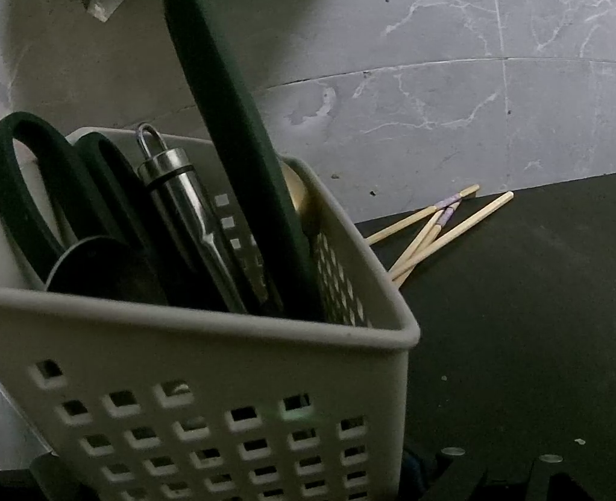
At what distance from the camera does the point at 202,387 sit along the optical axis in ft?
0.229

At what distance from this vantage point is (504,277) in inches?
12.44

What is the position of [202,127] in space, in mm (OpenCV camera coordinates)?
(-84, -103, 356)

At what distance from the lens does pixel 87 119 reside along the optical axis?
32.9cm

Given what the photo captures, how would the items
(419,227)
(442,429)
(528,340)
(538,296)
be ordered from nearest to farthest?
1. (442,429)
2. (528,340)
3. (538,296)
4. (419,227)

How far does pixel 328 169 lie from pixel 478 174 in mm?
156

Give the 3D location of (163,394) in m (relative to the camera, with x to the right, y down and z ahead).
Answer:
(-0.024, 0.024, 0.070)

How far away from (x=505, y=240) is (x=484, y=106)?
0.136 metres

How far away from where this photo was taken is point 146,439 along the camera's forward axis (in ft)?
0.242

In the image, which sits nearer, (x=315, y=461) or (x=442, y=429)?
(x=315, y=461)

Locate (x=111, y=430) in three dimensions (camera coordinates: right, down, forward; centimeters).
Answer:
(-3.6, 3.2, 7.2)

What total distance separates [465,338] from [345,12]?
26.9cm

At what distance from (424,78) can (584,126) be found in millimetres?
216

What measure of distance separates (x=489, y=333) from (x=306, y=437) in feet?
0.734

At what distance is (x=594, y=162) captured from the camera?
45.2 cm

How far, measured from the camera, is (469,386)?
234 mm

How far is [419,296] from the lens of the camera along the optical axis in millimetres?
313

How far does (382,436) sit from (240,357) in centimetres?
3.4

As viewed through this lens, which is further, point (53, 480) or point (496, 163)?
point (496, 163)

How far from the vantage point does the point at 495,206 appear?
407 millimetres

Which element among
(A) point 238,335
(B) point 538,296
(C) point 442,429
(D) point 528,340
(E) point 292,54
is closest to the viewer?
(A) point 238,335

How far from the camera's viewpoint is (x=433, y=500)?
0.069m

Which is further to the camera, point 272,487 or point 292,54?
point 292,54
